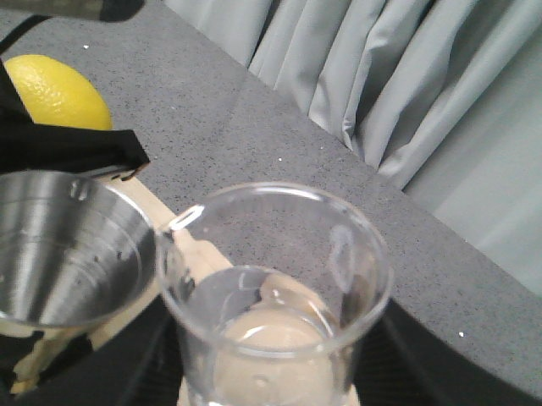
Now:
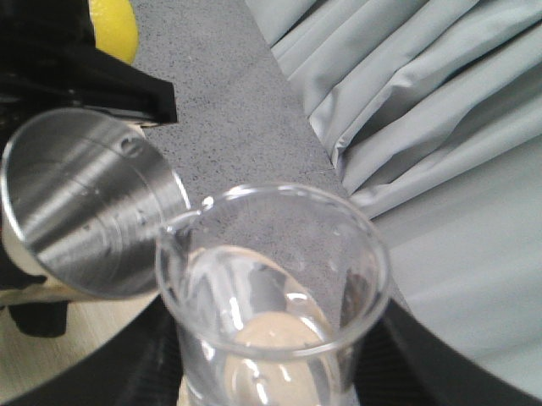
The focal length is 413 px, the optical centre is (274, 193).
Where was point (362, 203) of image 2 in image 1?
[391, 172]
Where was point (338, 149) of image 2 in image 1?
[346, 131]
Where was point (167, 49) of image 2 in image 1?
[149, 109]
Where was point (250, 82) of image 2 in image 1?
[238, 106]
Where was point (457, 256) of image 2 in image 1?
[509, 184]
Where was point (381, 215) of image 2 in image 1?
[416, 175]
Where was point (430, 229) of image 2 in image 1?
[471, 169]
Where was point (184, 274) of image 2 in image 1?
moved
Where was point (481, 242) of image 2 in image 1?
[527, 160]
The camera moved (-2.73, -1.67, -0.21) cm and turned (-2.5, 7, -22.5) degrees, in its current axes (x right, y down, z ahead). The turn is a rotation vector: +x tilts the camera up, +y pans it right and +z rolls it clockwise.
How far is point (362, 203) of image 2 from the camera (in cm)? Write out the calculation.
Same point in image 1: (391, 172)
Lens distortion: small
Corrected for the turn = (391, 172) rotated by (2.5, -7, 22.5) degrees = (342, 191)
Shift in x = 342 - 362 = -20 px
Pixels from centre = 342 - 274 = 68 px
Depth = (focal length * move right - pixels from centre * move ahead) / shift = (413 * (-2.73) - 68 * (-0.21)) / (-20) = (-1127.49 - (-14.28)) / (-20) = -1113.21 / (-20) = 55.7 cm
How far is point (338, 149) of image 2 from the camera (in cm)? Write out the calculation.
Same point in image 1: (346, 131)
Lens distortion: small
Corrected for the turn = (346, 131) rotated by (2.5, -7, 22.5) degrees = (318, 136)
Shift in x = 318 - 338 = -20 px
Pixels from centre = 318 - 274 = 44 px
Depth = (focal length * move right - pixels from centre * move ahead) / shift = (413 * (-2.73) - 44 * (-0.21)) / (-20) = (-1127.49 - (-9.24)) / (-20) = -1118.25 / (-20) = 55.9 cm
